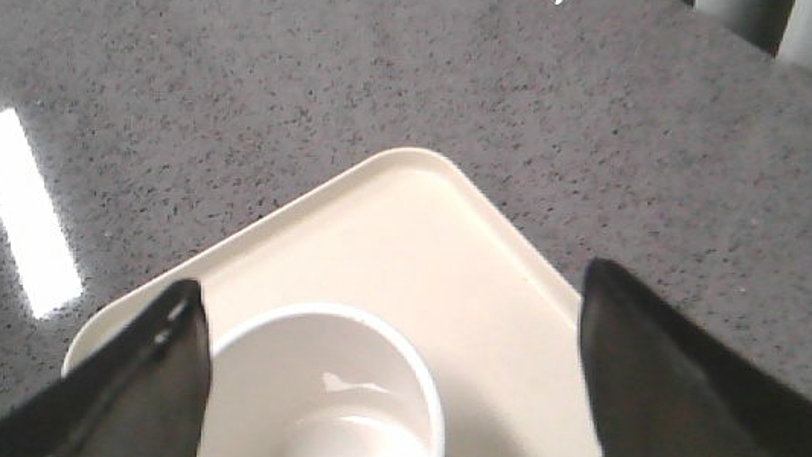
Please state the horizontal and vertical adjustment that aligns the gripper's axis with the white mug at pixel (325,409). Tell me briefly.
I'd say 31 mm to the left and 158 mm down.
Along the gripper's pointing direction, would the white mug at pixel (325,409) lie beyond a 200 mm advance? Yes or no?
No
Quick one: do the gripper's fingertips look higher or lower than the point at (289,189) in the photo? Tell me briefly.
In the photo, the gripper's fingertips appear lower than the point at (289,189).
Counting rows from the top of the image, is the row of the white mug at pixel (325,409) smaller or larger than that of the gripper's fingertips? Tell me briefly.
The row number is larger for the white mug at pixel (325,409).
